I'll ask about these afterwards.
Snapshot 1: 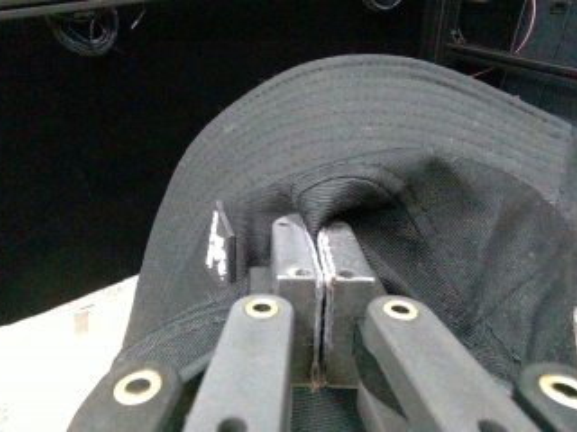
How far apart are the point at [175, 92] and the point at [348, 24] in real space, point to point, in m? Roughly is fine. About 0.57 m.
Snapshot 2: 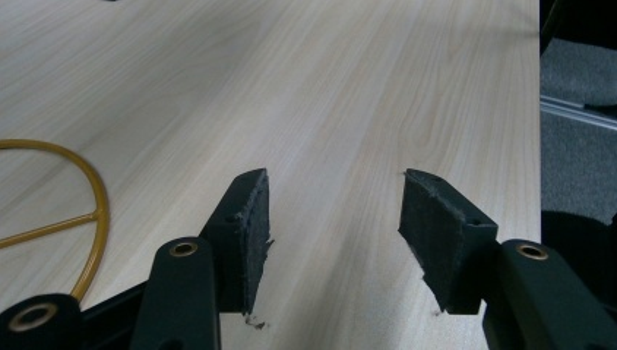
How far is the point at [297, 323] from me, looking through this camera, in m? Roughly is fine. About 0.14 m.
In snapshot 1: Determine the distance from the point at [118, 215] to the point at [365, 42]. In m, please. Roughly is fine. About 0.93 m.
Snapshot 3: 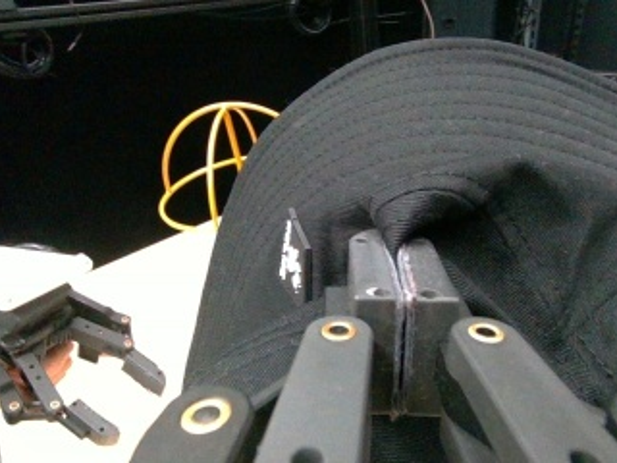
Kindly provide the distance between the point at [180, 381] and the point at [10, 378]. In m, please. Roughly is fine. About 0.16 m.
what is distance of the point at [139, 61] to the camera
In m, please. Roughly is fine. About 1.16 m.
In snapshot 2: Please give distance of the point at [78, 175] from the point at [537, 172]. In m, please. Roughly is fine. About 0.28 m.
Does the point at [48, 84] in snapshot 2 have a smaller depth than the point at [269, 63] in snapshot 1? Yes.
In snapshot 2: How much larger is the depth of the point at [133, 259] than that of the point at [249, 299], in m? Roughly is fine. About 0.08 m.
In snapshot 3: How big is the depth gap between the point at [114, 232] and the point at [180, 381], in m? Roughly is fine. About 0.82 m.
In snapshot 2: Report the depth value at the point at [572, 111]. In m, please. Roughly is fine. About 1.20 m.
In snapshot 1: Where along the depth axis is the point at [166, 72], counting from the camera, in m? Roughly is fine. About 0.99 m.
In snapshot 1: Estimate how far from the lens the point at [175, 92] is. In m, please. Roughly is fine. About 1.03 m.
